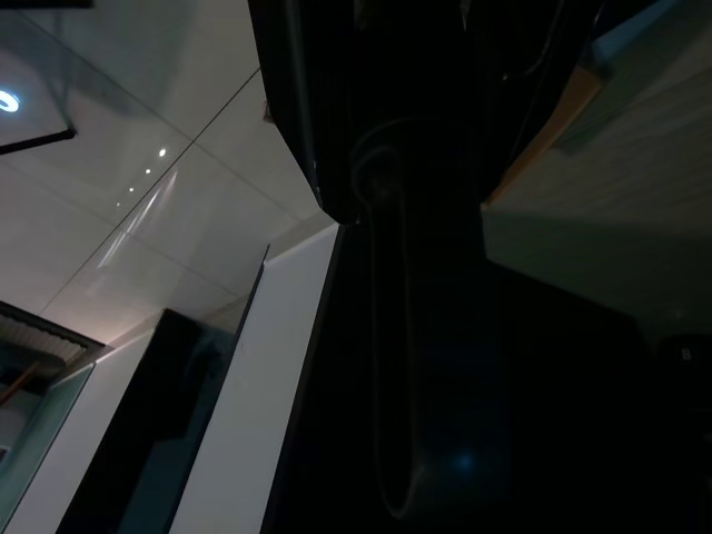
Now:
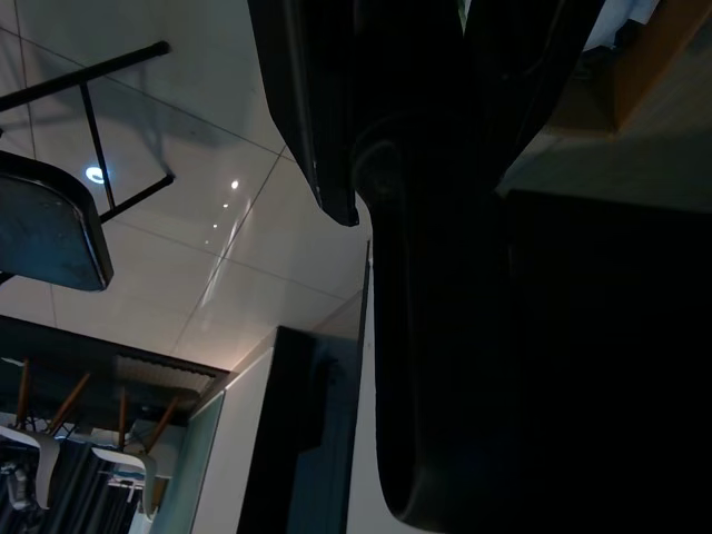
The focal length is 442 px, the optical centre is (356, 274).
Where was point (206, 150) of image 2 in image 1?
[117, 116]
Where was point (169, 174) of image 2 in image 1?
[71, 128]
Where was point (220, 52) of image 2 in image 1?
[148, 26]
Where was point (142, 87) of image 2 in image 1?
[56, 33]
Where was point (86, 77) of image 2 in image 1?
out of view
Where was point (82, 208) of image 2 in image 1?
out of view
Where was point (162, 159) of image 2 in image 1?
[66, 111]
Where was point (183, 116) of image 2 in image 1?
[97, 75]
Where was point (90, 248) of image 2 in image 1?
out of view
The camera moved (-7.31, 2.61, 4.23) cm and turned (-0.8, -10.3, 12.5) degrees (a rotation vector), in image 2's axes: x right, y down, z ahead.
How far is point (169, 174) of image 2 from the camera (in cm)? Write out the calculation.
In image 1: (71, 128)
Lens distortion: small
Without the rotation = (71, 128) rotated by (0.8, 10.3, -12.5) degrees = (149, 187)
Parallax in x = 149 - 169 = -20 px
Pixels from centre = 149 - 356 = -207 px
Depth = (focal length · move right - pixels from centre · move ahead) / parallax = (442 · (-7.31) - (-207) · 4.23) / (-20) = (-3231.02 - (-875.61)) / (-20) = -2355.41 / (-20) = 117.8 cm
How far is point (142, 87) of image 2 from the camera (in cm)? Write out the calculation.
In image 1: (56, 33)
Lens distortion: small
Without the rotation = (56, 33) rotated by (0.8, 10.3, -12.5) degrees = (119, 106)
Parallax in x = 119 - 142 = -23 px
Pixels from centre = 119 - 356 = -237 px
Depth = (focal length · move right - pixels from centre · move ahead) / parallax = (442 · (-7.31) - (-237) · 4.23) / (-23) = (-3231.02 - (-1002.51)) / (-23) = -2228.51 / (-23) = 96.9 cm
